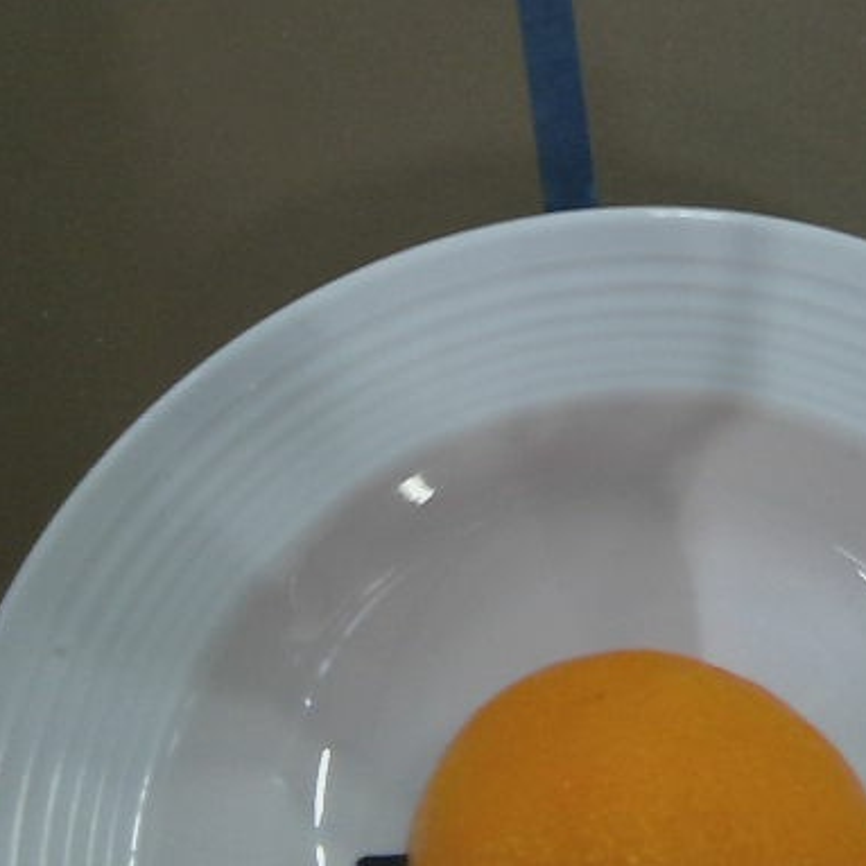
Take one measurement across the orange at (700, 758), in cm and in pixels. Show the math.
Physical size: about 5.4 cm
Opposite edges: (444, 758), (842, 758)
Size in pixels = 842 - 444 = 398 px
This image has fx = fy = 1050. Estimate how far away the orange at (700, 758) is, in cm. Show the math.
Distance from the camera = focal length * physical size / size in pixels = 1050 * 5.4 / 398 = 14.2 cm
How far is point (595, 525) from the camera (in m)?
0.18
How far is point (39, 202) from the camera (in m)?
0.19
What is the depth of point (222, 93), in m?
0.19
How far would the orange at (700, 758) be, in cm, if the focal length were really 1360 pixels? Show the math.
Distance from the camera = focal length * physical size / size in pixels = 1360 * 5.4 / 398 = 18.5 cm
